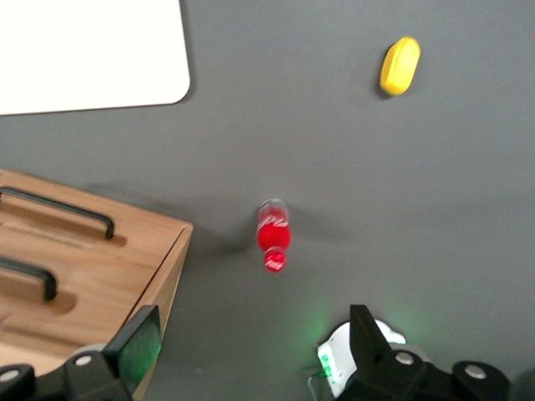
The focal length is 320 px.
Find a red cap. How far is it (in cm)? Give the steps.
Pixel: (273, 256)
Edges: (275, 246), (275, 272)
Size in the image = 272 − 246 = 26 px
Actual size ≈ 3.4 cm
Depth = focal length × actual size ÷ size in the image = 320 × 3.4 ÷ 26 = 41.8 cm
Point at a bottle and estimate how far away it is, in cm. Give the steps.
Pixel: (273, 234)
Edges: (257, 236), (290, 236)
Size in the image = 290 − 257 = 33 px
Actual size ≈ 5.0 cm
Depth = focal length × actual size ÷ size in the image = 320 × 5.0 ÷ 33 = 48.5 cm
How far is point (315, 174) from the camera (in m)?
0.572
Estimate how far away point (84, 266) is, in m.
0.389
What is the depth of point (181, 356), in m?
0.700
